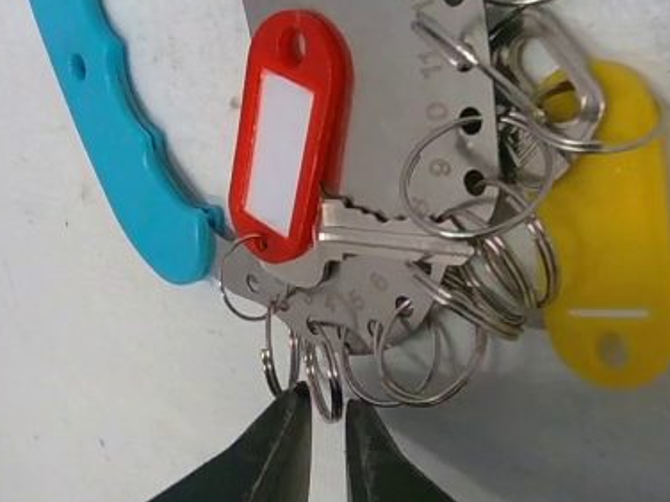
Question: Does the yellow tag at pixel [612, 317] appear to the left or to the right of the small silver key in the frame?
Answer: right

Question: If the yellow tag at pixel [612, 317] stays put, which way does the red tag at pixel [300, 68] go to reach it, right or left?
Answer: right

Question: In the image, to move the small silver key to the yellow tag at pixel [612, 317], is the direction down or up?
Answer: down

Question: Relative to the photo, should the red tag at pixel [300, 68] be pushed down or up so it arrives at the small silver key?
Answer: down

